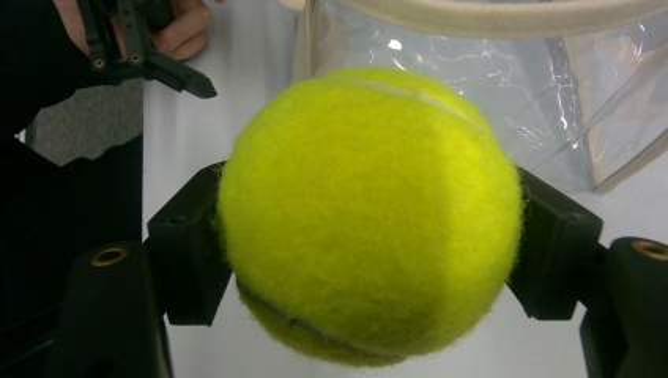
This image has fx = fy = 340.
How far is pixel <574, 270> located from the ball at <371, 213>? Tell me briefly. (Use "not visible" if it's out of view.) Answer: It's about 5.0 cm.
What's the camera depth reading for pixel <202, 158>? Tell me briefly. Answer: Looks like 31.4 cm.
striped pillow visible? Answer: No.
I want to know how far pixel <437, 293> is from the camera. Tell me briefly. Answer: The depth is 6.1 cm.
